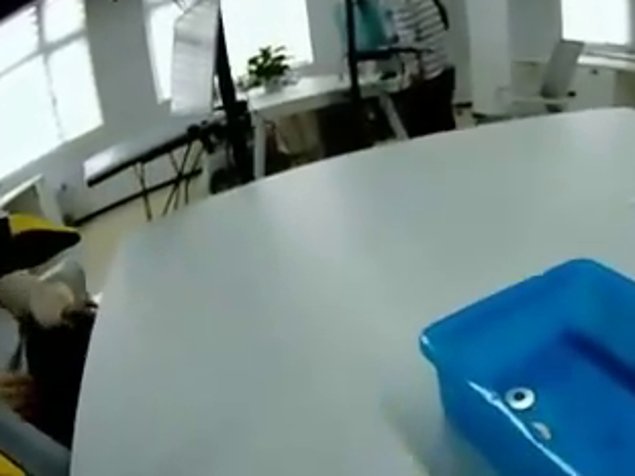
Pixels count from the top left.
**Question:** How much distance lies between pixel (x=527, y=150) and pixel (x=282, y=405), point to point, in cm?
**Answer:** Roughly 55.5cm in a straight line.

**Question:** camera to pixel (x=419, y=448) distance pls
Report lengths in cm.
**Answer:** 19.6cm from the camera.

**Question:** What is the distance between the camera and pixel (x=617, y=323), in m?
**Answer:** Close to 0.197m.

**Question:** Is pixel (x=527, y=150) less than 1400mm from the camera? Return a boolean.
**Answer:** True

